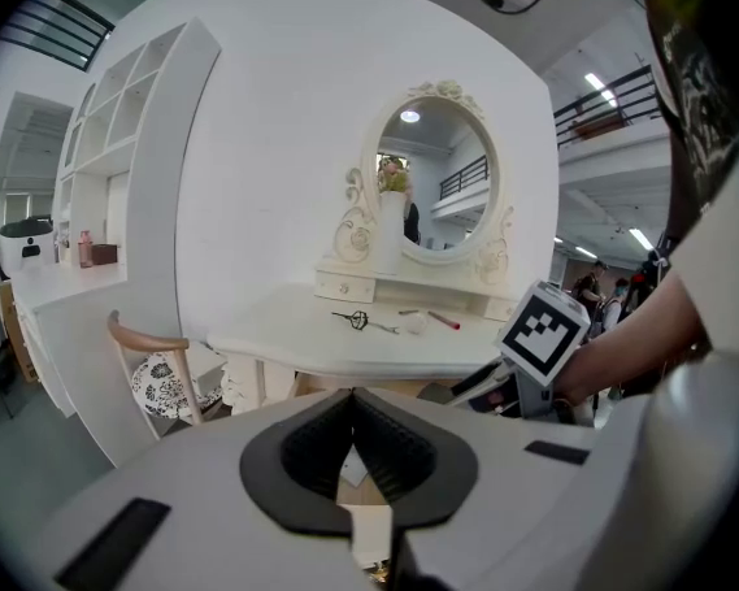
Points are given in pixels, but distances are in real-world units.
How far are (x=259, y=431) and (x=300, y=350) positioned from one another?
222 millimetres

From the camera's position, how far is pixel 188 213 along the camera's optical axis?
57.1 cm

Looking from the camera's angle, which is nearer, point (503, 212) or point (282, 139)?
point (282, 139)

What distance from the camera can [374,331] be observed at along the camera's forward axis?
38.0 cm

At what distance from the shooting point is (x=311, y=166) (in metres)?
0.566

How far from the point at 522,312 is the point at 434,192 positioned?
0.617 meters

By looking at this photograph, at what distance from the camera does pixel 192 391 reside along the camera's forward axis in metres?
0.362

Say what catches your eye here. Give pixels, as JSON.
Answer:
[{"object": "round mirror", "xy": [431, 185]}]

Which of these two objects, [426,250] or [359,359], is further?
[426,250]

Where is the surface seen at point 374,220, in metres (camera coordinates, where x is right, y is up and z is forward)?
(0.018, 0.235, 0.591)

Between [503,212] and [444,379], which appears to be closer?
[444,379]

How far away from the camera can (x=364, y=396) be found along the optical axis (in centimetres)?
9.5

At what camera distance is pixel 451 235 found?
0.673 metres

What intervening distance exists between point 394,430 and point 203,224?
899 millimetres

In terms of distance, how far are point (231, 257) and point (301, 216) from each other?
31.6 cm

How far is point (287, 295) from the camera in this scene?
0.511 m

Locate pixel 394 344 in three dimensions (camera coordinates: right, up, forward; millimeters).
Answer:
(44, -87, 340)

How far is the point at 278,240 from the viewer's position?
24.46 inches
